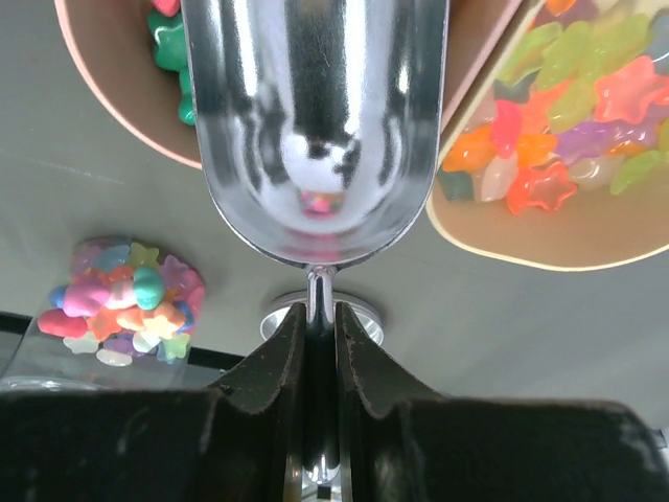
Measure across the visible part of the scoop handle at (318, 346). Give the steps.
Actual size ~ 5.3 cm
Edge pixels: (317, 266), (321, 482)
Apparent size = sqrt((321 - 317)**2 + (482 - 266)**2) = 216 px
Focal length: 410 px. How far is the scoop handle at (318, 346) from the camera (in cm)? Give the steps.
Depth = focal length * actual size / apparent size = 410 * 5.3 / 216 = 10.1 cm
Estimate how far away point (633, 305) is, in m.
0.263
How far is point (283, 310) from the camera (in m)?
0.273
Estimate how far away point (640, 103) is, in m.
0.138
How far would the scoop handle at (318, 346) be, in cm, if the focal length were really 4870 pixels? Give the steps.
Depth = focal length * actual size / apparent size = 4870 * 5.3 / 216 = 119.5 cm
